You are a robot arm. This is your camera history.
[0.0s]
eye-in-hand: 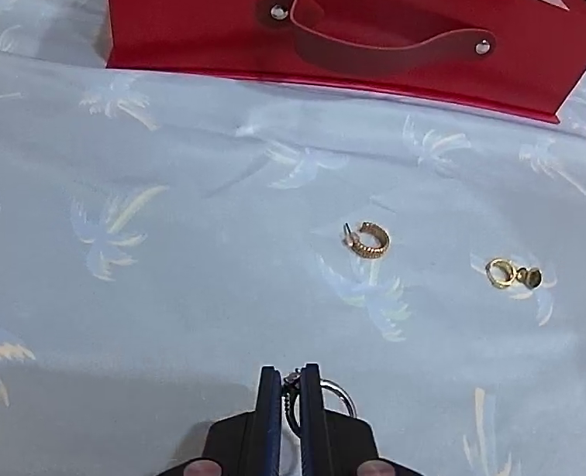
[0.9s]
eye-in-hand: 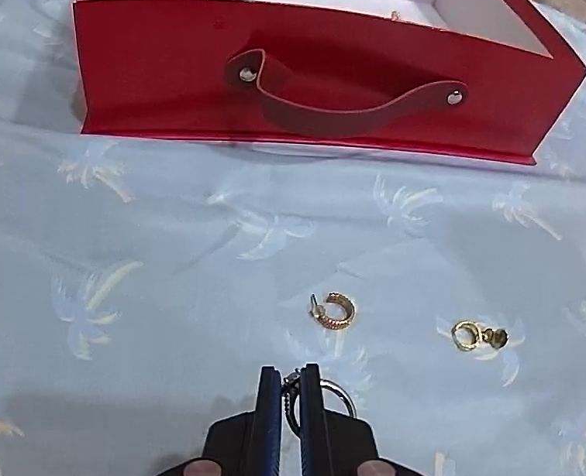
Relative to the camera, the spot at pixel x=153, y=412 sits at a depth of 6.5 in.
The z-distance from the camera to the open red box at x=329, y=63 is 10.0 in.
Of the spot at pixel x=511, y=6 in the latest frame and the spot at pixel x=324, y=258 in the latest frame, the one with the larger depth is the spot at pixel x=511, y=6 in the latest frame.
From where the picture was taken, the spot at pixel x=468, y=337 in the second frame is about 8.5 in away.
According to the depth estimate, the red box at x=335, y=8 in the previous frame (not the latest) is 9.6 in from the camera.
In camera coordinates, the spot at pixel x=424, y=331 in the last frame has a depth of 8.4 in.
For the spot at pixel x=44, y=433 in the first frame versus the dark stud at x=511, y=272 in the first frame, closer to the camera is the spot at pixel x=44, y=433 in the first frame.
